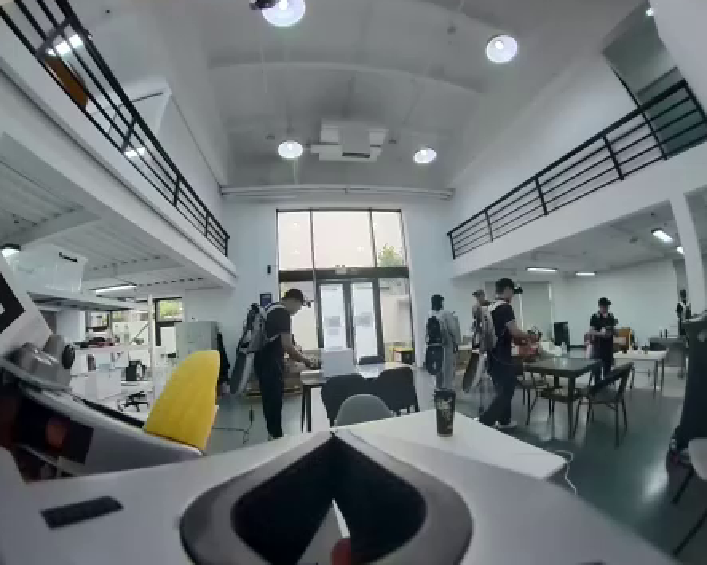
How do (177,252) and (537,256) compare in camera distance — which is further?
(537,256)

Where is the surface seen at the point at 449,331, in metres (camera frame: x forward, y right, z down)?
(3.299, 1.373, 0.668)

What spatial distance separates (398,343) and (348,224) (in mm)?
3492

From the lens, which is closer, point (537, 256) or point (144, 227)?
point (144, 227)

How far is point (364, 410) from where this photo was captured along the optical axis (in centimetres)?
128.7

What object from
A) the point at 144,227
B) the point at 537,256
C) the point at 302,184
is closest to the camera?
the point at 144,227

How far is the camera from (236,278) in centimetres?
552.3

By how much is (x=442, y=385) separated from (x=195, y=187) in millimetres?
5495

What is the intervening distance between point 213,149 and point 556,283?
907.8cm

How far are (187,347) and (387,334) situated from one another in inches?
194.35

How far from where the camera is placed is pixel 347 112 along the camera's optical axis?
4.593 m

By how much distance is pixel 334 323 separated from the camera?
6.039 metres

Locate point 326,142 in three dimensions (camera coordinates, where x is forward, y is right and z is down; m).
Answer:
(5.058, -0.552, -3.110)

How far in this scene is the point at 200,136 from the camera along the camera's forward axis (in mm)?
3809

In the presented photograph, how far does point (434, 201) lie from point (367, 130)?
3019 millimetres

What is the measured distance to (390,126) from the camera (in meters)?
5.055

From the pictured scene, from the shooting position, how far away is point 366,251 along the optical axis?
21.434 feet

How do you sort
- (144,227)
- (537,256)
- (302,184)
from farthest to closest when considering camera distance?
(302,184)
(537,256)
(144,227)

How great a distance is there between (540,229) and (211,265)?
600.4 cm

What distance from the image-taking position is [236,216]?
228.86 inches

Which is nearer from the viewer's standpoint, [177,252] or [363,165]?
[177,252]

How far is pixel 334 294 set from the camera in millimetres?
6181

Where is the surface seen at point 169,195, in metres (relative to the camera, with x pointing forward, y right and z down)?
(2.975, -2.676, -1.383)
